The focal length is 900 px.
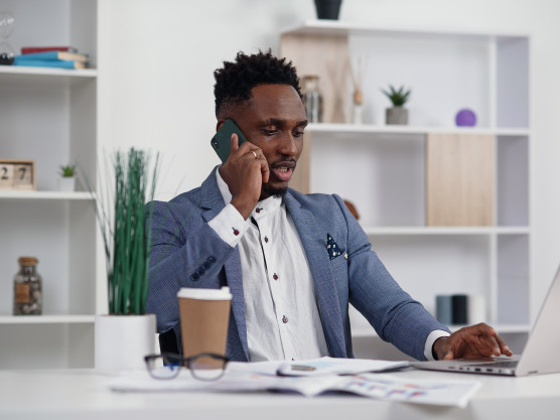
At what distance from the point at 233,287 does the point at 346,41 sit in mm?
2242

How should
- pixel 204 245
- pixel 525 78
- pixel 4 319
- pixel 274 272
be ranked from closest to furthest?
1. pixel 204 245
2. pixel 274 272
3. pixel 4 319
4. pixel 525 78

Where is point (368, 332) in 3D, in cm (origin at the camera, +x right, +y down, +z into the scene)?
(37, 51, 376)

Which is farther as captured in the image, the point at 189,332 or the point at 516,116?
the point at 516,116

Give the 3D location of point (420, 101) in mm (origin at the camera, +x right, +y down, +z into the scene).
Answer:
(674, -522, 4301)

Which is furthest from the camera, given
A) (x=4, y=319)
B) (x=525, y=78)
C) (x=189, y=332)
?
(x=525, y=78)

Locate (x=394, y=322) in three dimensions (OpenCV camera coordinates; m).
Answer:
(0.27, 0.27, 2.13)

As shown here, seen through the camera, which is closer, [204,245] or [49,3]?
[204,245]

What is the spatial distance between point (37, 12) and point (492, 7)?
2.16 m

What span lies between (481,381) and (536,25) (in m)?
3.44

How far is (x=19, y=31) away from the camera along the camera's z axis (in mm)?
3809

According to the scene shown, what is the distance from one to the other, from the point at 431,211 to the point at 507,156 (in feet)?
1.77

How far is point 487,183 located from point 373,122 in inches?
23.7

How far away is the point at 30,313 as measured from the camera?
3.55 metres

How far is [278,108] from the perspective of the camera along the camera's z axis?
2.27m

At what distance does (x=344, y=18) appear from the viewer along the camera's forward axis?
4.19 metres

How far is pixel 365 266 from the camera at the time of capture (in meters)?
2.30

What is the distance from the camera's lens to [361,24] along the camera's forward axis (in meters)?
3.91

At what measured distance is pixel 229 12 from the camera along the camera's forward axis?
159 inches

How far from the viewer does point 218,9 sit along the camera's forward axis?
4.03 metres

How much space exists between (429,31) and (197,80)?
105 cm

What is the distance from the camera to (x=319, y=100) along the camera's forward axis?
3.89 meters

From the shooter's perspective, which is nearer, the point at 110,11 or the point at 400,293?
the point at 400,293
